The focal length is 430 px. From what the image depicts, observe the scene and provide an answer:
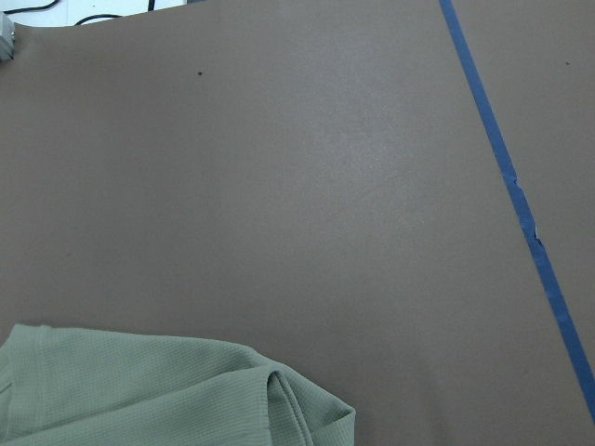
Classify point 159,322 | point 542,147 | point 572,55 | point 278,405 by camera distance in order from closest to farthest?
point 278,405
point 159,322
point 542,147
point 572,55

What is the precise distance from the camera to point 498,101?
1.087 ft

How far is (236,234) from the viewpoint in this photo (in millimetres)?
308

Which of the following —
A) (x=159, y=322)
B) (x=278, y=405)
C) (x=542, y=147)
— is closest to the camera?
(x=278, y=405)

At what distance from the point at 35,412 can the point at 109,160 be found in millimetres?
182

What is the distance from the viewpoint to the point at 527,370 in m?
0.267

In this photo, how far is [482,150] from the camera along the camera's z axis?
31.9 centimetres

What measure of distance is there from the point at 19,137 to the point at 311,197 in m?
0.245

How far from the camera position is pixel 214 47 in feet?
1.201

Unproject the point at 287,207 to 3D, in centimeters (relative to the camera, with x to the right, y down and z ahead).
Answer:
(-0.8, -1.0, 31.3)

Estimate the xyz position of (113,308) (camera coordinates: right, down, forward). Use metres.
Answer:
(-0.127, 0.060, 0.295)

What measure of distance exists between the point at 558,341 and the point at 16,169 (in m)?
0.410

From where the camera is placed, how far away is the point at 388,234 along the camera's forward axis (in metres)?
0.302

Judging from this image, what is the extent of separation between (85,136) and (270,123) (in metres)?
0.148

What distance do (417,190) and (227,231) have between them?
141 millimetres

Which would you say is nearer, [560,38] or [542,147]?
[542,147]

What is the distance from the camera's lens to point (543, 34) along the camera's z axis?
349 millimetres

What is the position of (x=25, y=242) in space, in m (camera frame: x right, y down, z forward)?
(-0.201, 0.016, 0.316)

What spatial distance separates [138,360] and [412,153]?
24.0cm

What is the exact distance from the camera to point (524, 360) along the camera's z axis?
0.269 m

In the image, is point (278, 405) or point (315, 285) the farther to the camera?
point (315, 285)

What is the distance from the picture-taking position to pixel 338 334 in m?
0.281
